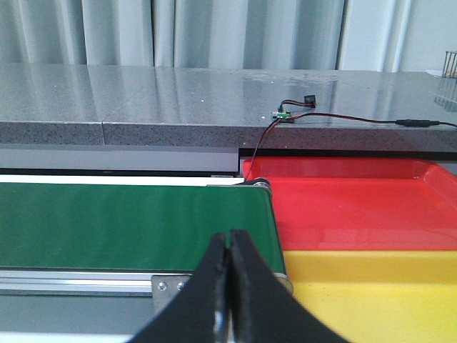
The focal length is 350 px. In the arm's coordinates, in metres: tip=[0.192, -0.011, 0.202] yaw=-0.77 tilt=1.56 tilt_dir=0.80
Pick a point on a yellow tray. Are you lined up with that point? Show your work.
Yellow tray: at (371, 301)
Going straight down, the gripper lands: below the image
Gap right in the image ≈ 0.136 m
Gap up in the image ≈ 0.180 m
Image right, in the arm's axes = (cos(yaw), sin(yaw)) = (cos(-0.77), sin(-0.77)) = (0.718, -0.696)
Image up, in the arm's axes = (-sin(yaw), cos(yaw)) = (0.696, 0.718)
Move = gap right * image right + gap up * image up = 0.136 * (0.718, -0.696) + 0.180 * (0.696, 0.718) = (0.223, 0.035) m
New position = tip + move = (0.192, -0.011) + (0.223, 0.035) = (0.415, 0.024) m
Length of the move = sqrt(0.223^2 + 0.035^2) = 0.226 m
Lined up (within 0.02 m)? 0.226 >= 0.02, so no
